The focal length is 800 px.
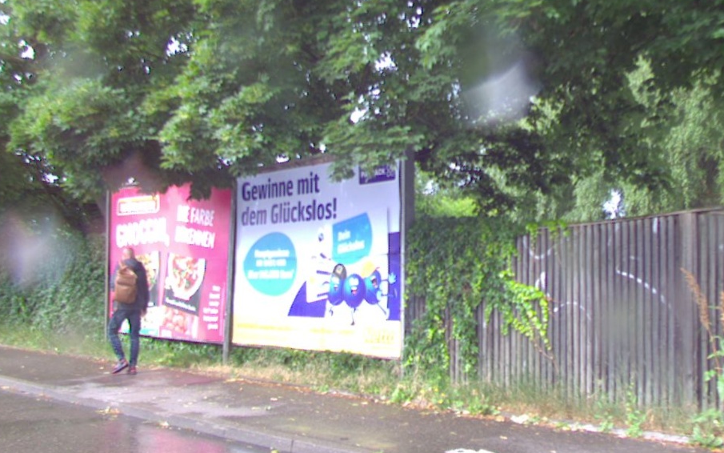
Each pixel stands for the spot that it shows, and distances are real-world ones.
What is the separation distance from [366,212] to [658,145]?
3776 millimetres

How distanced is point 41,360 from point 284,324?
5.91m

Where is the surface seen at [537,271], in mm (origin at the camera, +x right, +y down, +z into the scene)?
(1889, 473, 8457)

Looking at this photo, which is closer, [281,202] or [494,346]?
[494,346]

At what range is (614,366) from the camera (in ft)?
25.4

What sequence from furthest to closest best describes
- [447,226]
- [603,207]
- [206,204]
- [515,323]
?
1. [603,207]
2. [206,204]
3. [447,226]
4. [515,323]

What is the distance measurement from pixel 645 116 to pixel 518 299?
2532 millimetres

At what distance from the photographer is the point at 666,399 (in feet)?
23.8

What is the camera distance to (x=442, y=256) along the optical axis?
9258 mm

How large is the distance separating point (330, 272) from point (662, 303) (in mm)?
4647

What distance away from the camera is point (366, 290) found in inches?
400

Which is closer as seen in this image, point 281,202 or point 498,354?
point 498,354

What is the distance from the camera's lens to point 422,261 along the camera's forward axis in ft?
31.2

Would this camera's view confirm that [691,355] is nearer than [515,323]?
Yes

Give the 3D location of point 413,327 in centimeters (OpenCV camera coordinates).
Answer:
(62, 118, 947)

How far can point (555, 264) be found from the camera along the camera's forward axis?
27.3 ft

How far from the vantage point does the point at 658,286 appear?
7.47 metres

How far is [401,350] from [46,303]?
32.5 feet

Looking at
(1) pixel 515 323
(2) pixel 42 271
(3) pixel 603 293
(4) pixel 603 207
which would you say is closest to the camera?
(3) pixel 603 293

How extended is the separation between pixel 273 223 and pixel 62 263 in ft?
23.2

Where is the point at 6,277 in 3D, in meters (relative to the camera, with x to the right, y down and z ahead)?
(-7.79, 1.11, 18.07)

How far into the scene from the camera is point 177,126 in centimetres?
987

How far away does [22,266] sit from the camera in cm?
1798
